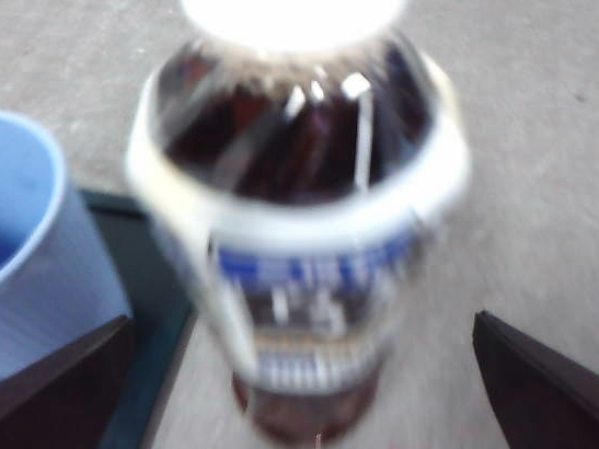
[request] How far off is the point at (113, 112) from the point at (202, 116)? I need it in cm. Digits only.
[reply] 27.8
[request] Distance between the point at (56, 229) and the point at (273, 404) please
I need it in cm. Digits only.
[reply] 8.3
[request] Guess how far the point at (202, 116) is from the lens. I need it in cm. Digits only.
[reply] 7.4
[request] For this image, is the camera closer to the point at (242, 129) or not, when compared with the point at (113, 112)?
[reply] Yes.
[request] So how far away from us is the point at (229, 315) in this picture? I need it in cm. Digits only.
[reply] 9.5
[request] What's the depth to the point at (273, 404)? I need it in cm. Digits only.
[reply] 14.7
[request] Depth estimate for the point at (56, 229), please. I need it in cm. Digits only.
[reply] 14.9
